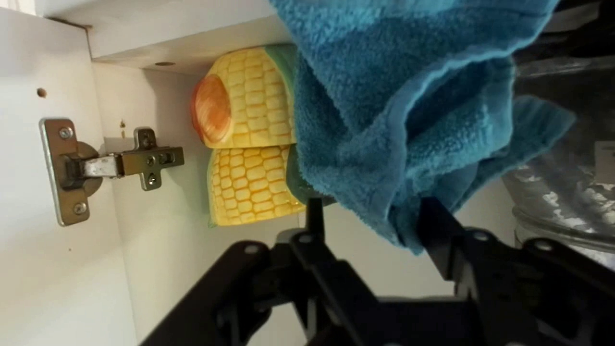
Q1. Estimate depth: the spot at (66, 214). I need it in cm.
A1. About 22.0cm

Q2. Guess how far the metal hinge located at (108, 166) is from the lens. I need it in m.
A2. About 0.237m

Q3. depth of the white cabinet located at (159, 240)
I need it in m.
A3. About 0.296m

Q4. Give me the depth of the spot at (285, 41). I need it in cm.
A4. About 22.7cm

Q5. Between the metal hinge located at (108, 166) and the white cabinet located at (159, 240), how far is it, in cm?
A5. About 8.5cm

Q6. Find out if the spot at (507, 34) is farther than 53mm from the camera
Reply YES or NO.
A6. YES

